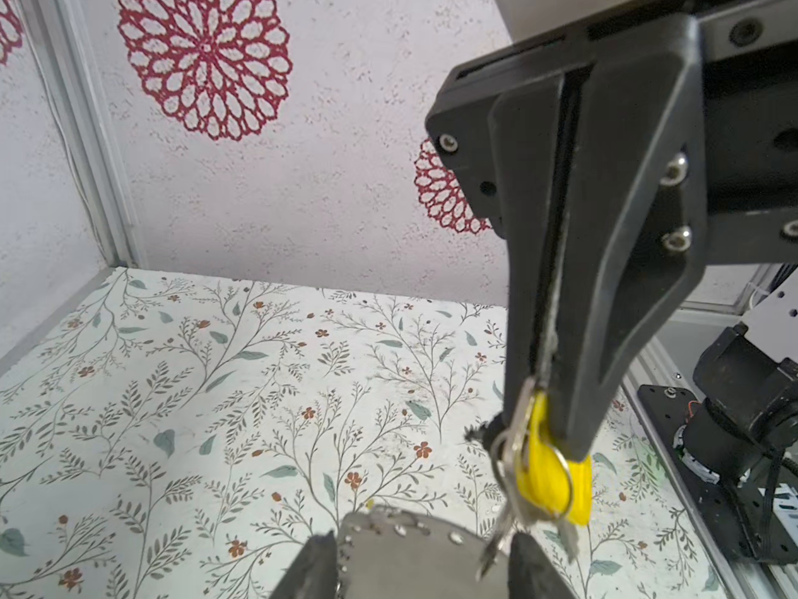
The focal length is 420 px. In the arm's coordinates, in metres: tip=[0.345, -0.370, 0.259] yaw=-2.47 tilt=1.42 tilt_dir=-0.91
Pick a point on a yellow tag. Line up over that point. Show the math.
Yellow tag: at (541, 476)
Going straight down, the gripper lands: below the image
Offset right in the image ≈ 0.023 m
Offset up in the image ≈ 0.001 m
Image right, in the arm's axes = (cos(yaw), sin(yaw)) = (cos(-2.47), sin(-2.47)) = (-0.783, -0.622)
Image up, in the arm's axes = (-sin(yaw), cos(yaw)) = (0.622, -0.783)
Move = offset right * image right + offset up * image up = 0.023 * (-0.783, -0.622) + 0.001 * (0.622, -0.783) = (-0.017, -0.015) m
New position = tip + move = (0.345, -0.370) + (-0.017, -0.015) = (0.328, -0.385) m
Length of the move = sqrt((-0.017)^2 + (-0.015)^2) = 0.023 m
Lined up to begin with (within 0.02 m)? 0.023 >= 0.02, so no
